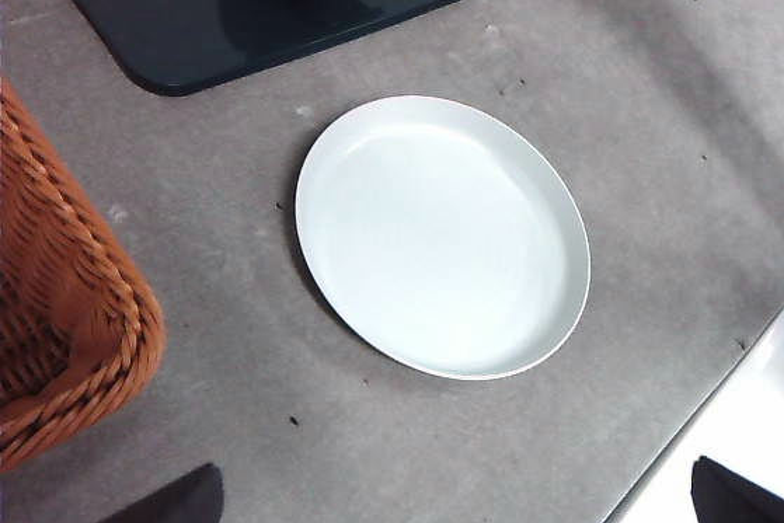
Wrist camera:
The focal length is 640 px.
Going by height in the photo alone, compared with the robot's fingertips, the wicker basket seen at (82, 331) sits higher.
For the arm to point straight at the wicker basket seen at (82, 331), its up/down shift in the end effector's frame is 1.0 in down.
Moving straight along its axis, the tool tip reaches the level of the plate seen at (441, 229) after 11.2 in.
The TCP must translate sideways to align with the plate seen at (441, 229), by 0.5 in left.
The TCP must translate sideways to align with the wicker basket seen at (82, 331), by 6.2 in left.
